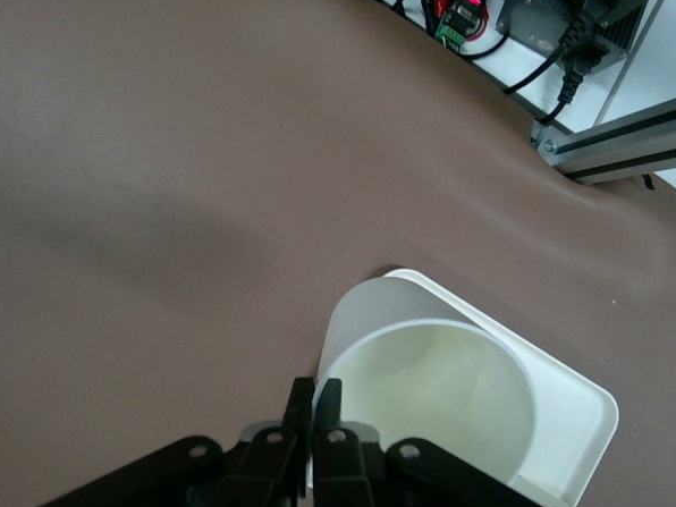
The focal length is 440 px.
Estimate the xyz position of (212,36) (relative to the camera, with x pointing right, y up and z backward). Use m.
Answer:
(-0.111, 0.191, -0.387)

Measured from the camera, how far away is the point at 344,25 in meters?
0.407

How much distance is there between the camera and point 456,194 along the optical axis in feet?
1.408

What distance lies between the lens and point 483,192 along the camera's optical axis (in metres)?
0.434

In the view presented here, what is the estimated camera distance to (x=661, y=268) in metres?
0.472

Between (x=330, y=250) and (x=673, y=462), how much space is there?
450 millimetres

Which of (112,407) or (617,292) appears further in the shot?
(617,292)

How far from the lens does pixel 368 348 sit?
22.3 cm

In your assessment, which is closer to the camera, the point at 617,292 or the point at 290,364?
the point at 290,364

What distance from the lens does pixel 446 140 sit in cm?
42.6

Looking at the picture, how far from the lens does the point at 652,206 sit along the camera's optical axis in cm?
46.9

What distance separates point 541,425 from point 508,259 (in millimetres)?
176

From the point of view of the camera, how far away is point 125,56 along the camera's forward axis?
1.230ft

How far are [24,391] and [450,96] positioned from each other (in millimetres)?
461

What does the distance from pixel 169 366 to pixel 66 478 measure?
12.3 cm

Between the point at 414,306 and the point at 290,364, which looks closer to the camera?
the point at 414,306

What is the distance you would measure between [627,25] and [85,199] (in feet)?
1.689

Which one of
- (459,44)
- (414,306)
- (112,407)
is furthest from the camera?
(459,44)

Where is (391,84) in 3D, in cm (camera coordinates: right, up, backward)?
(5.1, 16.1, -41.6)

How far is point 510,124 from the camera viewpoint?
43.8cm

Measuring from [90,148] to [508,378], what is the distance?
369 millimetres

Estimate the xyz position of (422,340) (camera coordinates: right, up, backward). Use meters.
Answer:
(0.043, -0.045, -0.224)

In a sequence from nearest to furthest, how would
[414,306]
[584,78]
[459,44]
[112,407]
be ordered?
[414,306]
[112,407]
[459,44]
[584,78]
